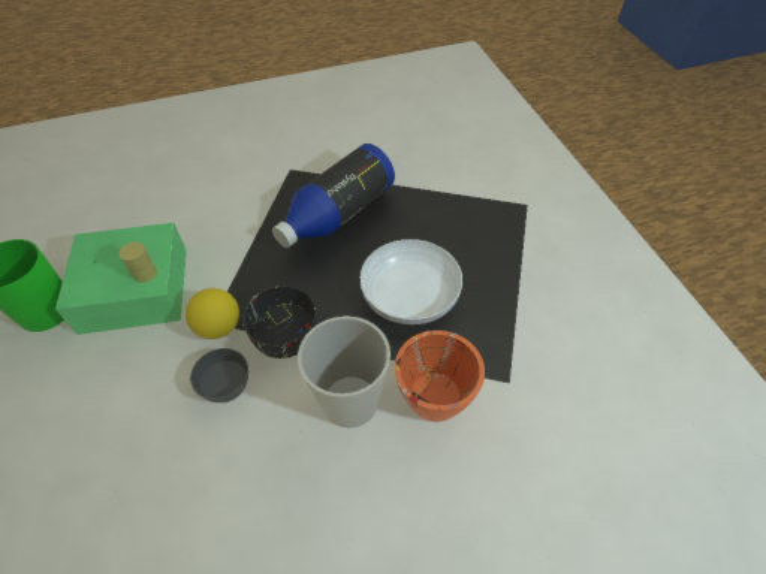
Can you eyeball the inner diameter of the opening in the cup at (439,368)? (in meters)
0.08 m
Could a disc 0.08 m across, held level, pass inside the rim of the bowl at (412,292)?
yes
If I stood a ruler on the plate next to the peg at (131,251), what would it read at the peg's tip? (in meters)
0.04 m
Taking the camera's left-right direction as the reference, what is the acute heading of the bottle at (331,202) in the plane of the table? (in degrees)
49°
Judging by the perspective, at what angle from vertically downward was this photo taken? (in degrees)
38°
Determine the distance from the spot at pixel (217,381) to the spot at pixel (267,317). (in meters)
0.09 m
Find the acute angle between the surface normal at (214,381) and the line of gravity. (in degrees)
0°
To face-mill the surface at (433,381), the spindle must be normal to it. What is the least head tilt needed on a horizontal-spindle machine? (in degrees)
89°
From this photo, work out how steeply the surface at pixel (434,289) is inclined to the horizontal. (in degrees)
0°
